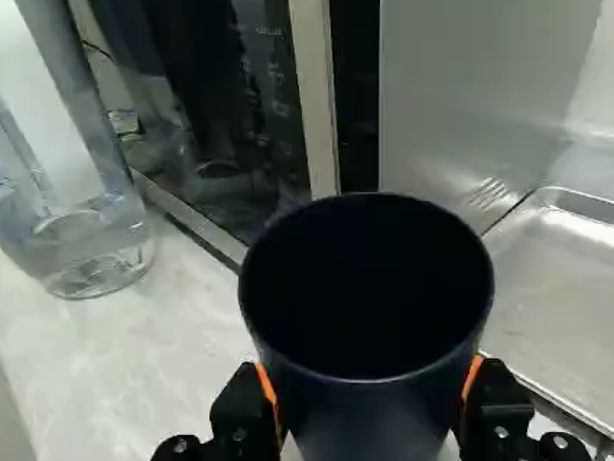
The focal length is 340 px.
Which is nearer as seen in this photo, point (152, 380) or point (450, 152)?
point (450, 152)

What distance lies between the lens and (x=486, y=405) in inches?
3.81

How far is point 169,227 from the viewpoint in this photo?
0.457 m

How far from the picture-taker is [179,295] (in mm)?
353

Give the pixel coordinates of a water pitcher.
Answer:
(49, 161)

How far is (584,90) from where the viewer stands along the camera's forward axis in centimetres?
39.0

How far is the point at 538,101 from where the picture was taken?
296 mm

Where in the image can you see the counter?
(166,373)

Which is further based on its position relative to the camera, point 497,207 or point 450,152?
point 497,207

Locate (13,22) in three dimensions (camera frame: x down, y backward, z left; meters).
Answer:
(-0.116, -0.236, 0.163)

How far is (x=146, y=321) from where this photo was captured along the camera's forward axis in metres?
0.331

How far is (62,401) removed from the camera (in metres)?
0.274

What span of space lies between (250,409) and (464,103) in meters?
0.209

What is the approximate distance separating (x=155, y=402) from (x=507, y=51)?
1.151 ft

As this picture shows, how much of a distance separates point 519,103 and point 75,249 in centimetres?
40.2

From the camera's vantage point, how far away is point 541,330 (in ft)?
0.809

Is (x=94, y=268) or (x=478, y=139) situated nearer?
(x=478, y=139)

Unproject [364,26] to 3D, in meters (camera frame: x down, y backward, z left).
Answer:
(-0.083, -0.152, -0.025)

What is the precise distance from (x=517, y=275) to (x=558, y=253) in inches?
2.62
